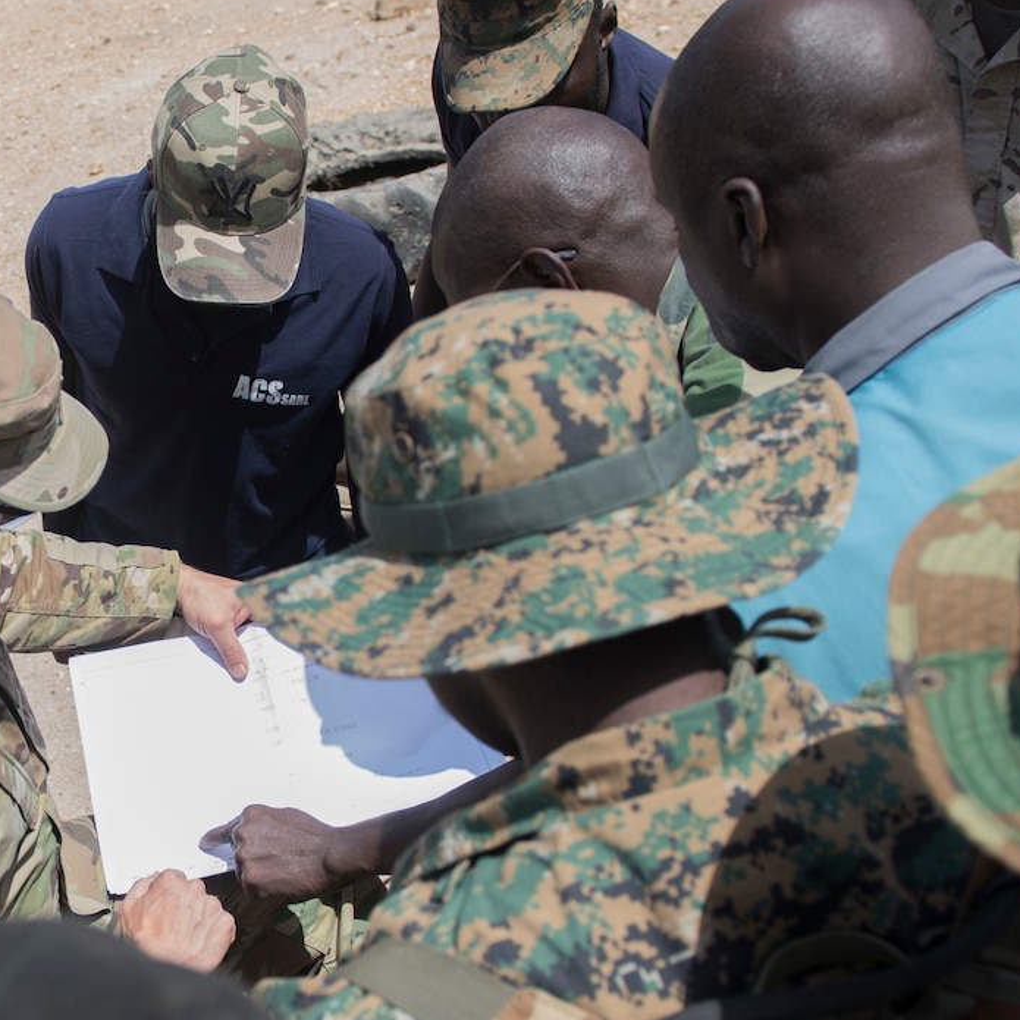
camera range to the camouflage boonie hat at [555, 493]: 98.0 centimeters
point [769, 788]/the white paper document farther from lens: the white paper document
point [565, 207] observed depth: 161.9 centimeters
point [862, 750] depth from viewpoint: 95.6 centimeters
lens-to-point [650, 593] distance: 95.2 centimeters
